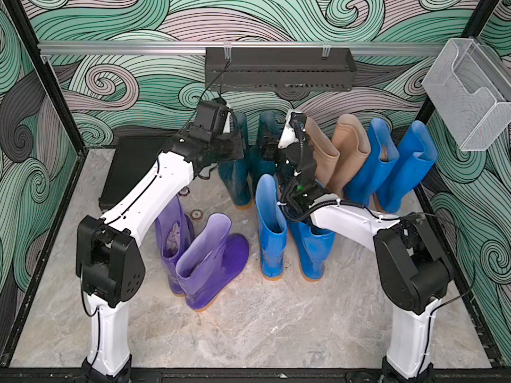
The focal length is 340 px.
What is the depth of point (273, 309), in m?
0.874
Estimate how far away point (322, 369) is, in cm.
78.4
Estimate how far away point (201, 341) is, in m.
0.824
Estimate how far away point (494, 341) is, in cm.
86.4
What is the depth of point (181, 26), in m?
0.950
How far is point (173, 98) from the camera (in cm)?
113.2
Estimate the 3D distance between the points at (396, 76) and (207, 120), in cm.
72.0
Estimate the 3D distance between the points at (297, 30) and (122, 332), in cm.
85.7
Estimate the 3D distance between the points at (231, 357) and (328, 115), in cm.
81.4
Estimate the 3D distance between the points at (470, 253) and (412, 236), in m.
0.562
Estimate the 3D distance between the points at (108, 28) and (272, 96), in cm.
53.9
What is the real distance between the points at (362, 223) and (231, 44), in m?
0.636
